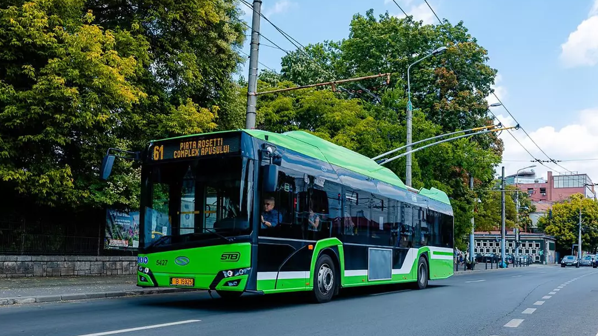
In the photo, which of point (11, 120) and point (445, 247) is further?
point (445, 247)

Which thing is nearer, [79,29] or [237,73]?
[79,29]

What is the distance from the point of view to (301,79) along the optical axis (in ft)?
134

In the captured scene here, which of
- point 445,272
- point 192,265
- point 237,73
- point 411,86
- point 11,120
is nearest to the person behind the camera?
point 192,265

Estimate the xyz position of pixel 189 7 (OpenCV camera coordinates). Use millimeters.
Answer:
(-3752, -5509, 21015)

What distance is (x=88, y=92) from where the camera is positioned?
1691 centimetres

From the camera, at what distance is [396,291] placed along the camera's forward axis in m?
17.4

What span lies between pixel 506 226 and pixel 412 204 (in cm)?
5215

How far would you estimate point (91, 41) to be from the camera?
53.6 feet

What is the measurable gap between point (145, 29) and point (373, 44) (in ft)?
74.9

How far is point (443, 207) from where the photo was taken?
70.7 feet

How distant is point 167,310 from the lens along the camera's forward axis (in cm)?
1090

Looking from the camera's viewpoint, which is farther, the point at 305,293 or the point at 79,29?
the point at 79,29

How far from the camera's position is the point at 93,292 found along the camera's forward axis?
44.4ft

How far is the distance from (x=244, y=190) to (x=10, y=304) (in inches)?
205

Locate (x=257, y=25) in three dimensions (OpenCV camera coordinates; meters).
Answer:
(-1.13, -3.92, 16.80)

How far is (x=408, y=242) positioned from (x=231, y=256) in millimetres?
8410

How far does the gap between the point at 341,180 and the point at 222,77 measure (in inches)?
455

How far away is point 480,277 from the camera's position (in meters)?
30.1

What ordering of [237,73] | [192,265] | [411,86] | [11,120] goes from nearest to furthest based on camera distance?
[192,265], [11,120], [237,73], [411,86]

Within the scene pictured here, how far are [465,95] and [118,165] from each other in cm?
2494

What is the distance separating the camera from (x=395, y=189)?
17.1 metres

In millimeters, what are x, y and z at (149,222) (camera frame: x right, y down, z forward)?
(-2781, 1011, 11309)
